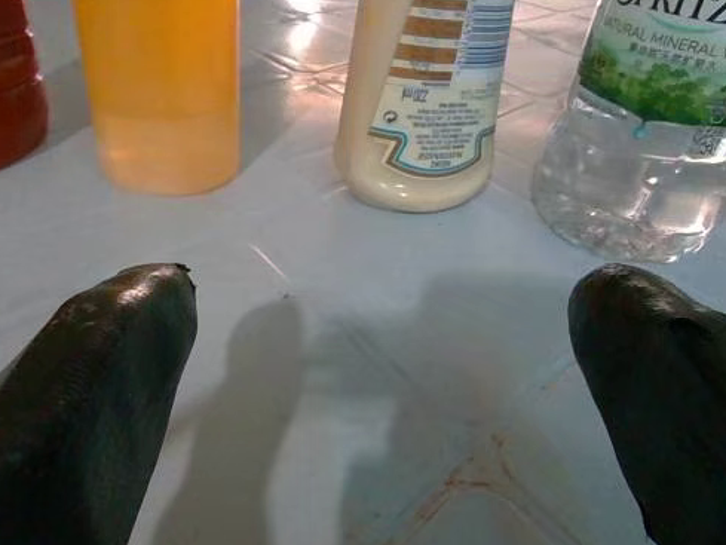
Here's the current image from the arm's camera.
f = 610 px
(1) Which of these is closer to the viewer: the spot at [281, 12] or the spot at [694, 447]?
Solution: spot at [694, 447]
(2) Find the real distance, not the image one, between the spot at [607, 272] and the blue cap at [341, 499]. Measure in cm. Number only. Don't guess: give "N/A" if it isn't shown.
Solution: N/A
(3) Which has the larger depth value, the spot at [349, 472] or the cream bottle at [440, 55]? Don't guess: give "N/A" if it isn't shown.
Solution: cream bottle at [440, 55]
